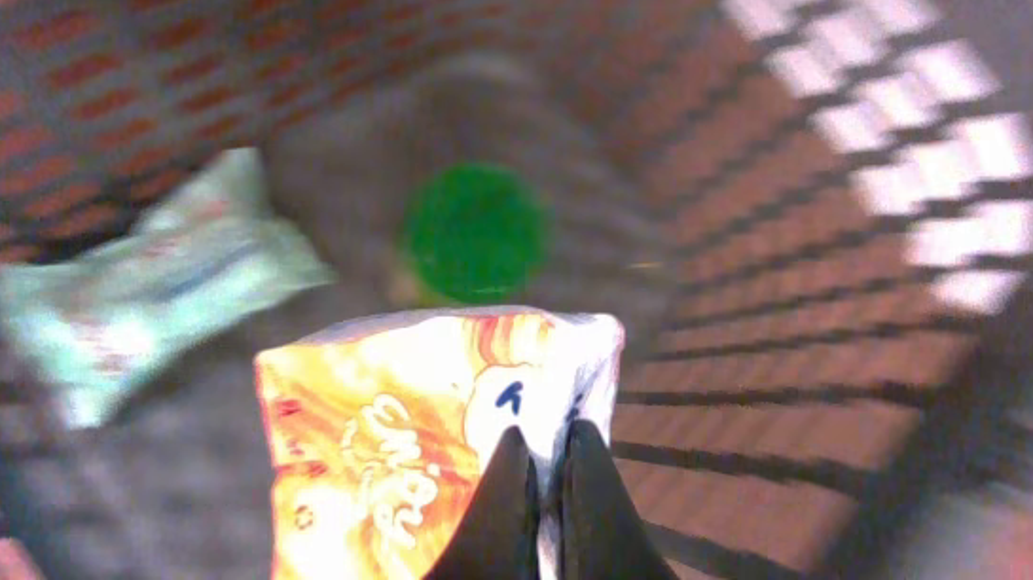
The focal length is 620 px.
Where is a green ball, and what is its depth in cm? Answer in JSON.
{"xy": [476, 228], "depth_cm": 29.7}
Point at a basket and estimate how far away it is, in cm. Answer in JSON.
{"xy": [840, 88], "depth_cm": 28.1}
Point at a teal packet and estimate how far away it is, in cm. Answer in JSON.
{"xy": [103, 313], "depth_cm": 26.5}
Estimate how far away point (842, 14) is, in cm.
26.4
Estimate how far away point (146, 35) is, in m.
0.232
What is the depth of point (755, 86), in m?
0.312
